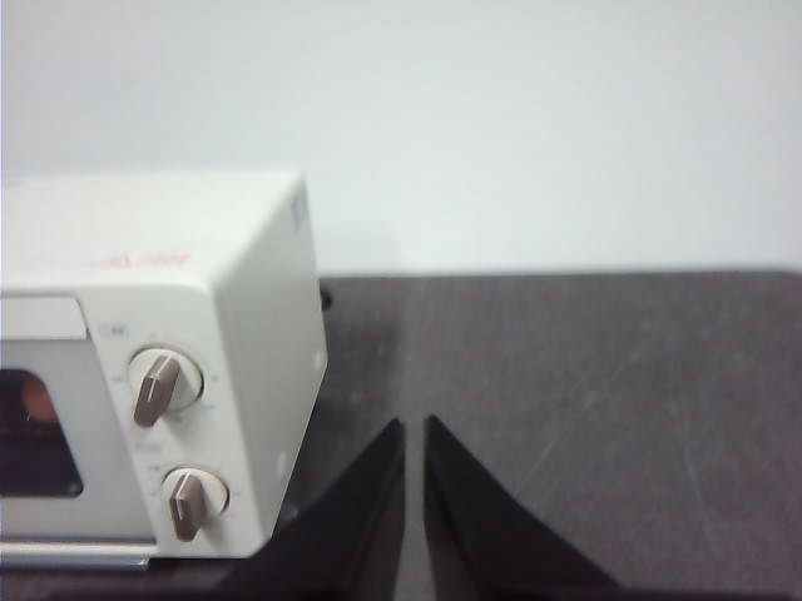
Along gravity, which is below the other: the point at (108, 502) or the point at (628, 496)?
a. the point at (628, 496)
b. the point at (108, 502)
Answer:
a.
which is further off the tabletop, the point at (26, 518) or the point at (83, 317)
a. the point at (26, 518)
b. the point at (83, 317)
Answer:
b.
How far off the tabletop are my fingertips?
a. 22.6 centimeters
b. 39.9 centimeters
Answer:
a.
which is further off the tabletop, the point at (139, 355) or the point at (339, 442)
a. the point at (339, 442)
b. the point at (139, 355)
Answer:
b.
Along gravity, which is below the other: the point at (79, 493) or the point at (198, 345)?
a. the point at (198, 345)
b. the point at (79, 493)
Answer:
b.
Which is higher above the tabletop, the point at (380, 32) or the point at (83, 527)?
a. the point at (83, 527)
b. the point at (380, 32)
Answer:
b.
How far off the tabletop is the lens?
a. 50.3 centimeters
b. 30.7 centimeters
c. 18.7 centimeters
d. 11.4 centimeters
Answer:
b.
